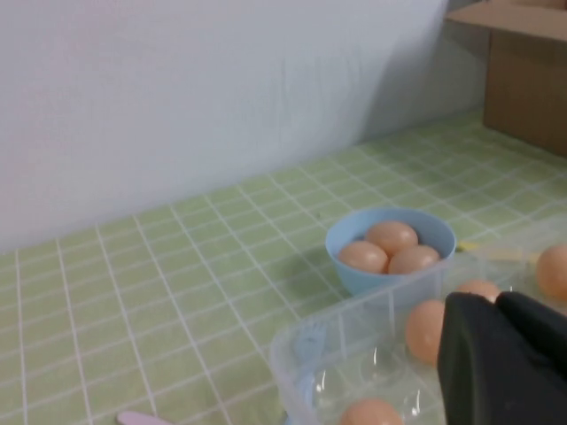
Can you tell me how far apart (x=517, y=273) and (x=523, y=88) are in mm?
370

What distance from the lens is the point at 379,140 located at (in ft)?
2.830

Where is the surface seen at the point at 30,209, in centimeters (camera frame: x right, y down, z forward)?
(-32.3, -1.0, 68.9)

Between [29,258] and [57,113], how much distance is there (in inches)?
7.37

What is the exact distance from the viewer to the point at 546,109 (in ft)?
2.409

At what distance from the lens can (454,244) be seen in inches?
19.90

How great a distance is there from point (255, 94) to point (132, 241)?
26.4cm

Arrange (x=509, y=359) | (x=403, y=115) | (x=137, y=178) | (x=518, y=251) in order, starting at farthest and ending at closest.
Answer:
(x=403, y=115) → (x=137, y=178) → (x=518, y=251) → (x=509, y=359)

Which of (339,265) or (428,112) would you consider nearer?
(339,265)

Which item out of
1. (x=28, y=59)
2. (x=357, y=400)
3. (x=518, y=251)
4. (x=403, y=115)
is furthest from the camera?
(x=403, y=115)

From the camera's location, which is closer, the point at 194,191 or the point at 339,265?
the point at 339,265

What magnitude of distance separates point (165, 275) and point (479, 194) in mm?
395

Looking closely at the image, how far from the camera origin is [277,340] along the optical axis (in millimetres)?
398

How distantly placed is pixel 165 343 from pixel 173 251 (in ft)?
0.537

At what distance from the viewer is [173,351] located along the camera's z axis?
502 mm

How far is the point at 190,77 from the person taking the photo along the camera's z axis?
70.2 centimetres

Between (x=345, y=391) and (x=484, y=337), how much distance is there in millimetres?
347

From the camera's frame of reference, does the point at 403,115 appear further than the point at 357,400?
Yes

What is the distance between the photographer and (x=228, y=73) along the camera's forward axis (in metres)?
0.725

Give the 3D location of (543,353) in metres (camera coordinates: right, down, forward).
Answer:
(0.043, 0.023, 0.091)

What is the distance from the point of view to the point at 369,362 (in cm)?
44.1

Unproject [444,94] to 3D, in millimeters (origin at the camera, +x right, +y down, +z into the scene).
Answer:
(264, -206, 903)

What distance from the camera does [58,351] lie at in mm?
523
